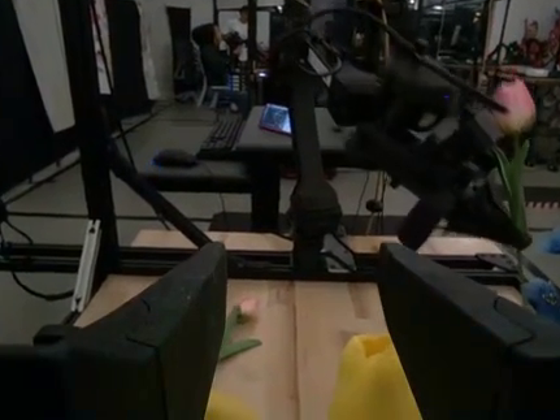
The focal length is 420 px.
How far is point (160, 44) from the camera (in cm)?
544.3
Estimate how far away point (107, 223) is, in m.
0.725
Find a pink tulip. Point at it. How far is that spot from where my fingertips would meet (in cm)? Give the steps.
Where the fingertips would meet: at (307, 259), depth ≈ 10.9 cm
Pink tulip: at (512, 95), depth ≈ 38.9 cm
Ahead = object depth - fingertip depth = 38.9 - 10.9 = 28.0 cm
Right of the fingertips ≈ 21.8 cm
Down from the fingertips ≈ -10.4 cm
Distance = sqrt(ahead^2 + right^2 + down^2) = sqrt(28.0^2 + 21.8^2 + (-10.4)^2) = 37.0 cm
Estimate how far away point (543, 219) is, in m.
2.803
